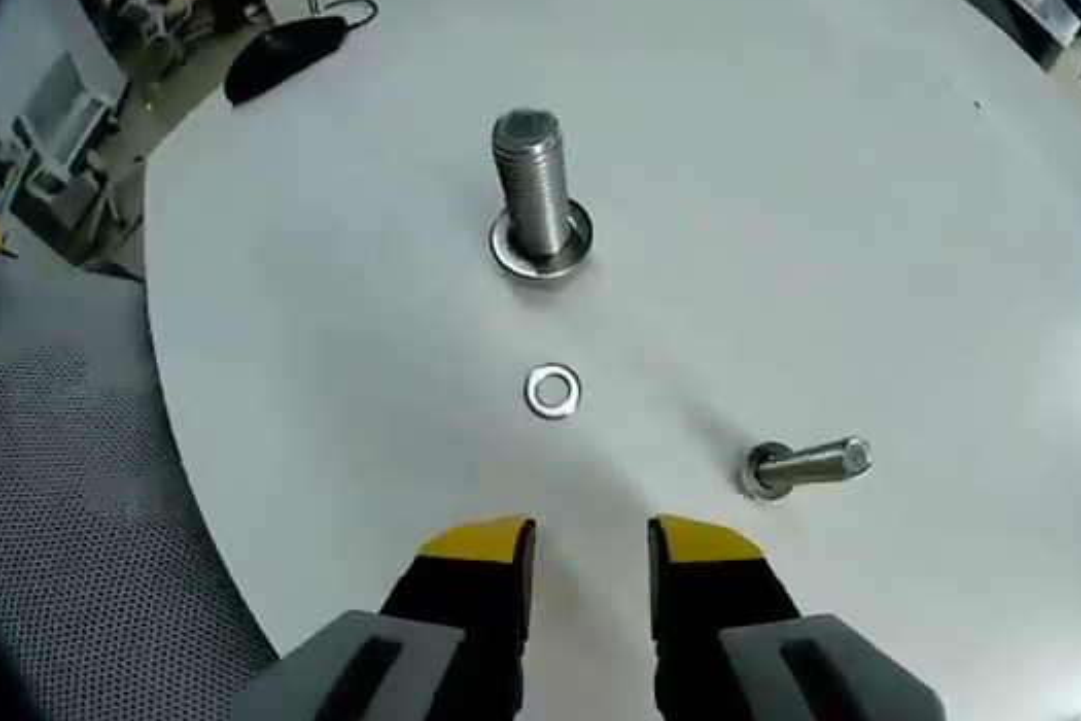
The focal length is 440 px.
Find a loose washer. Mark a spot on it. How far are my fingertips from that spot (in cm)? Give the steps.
Where the fingertips would meet: pixel (607, 507), depth ≈ 12.8 cm
Loose washer: pixel (550, 390), depth ≈ 14.8 cm
Forward = object depth - fingertip depth = 14.8 - 12.8 = 2.0 cm
Right of the fingertips ≈ -1.8 cm
Down from the fingertips ≈ -3.5 cm
Distance = √(forward² + right² + down²) = √(2.0² + (-1.8)² + (-3.5)²) = 4.4 cm
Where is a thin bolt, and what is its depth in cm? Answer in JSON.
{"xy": [808, 464], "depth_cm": 9.3}
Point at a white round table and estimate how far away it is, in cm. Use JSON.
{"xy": [876, 145], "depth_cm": 19.2}
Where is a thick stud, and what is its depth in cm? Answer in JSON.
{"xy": [538, 196], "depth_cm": 12.2}
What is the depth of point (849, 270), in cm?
16.2
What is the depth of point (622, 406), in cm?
14.6
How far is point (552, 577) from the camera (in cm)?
12.5
